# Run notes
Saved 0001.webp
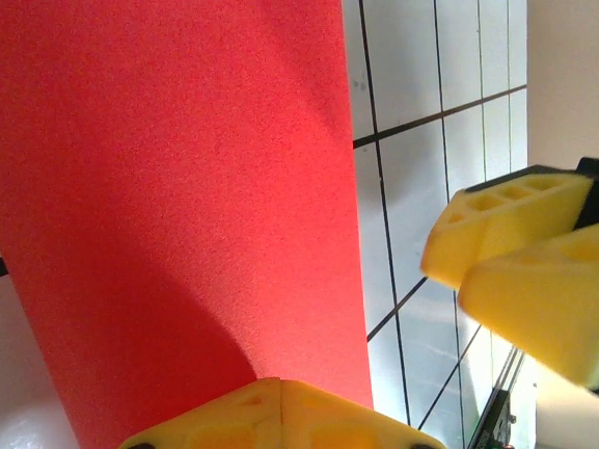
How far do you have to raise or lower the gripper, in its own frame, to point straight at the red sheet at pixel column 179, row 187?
up: 1.4 inches

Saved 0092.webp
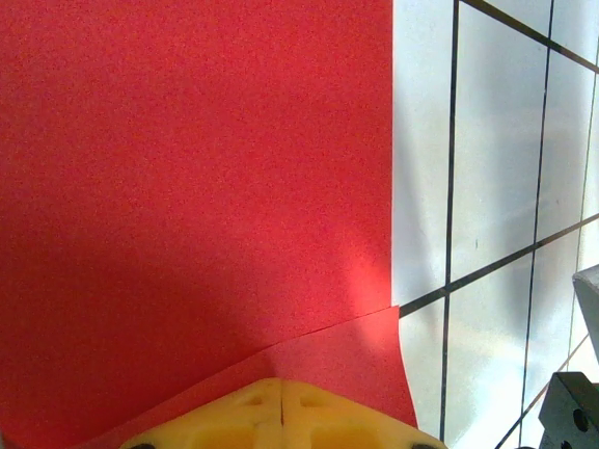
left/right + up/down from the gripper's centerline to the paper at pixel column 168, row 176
left: 0.8 inches, up: 2.1 inches

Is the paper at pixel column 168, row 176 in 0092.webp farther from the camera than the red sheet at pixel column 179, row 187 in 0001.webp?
no

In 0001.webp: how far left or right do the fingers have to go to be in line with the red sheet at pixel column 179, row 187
left: 1.1 inches

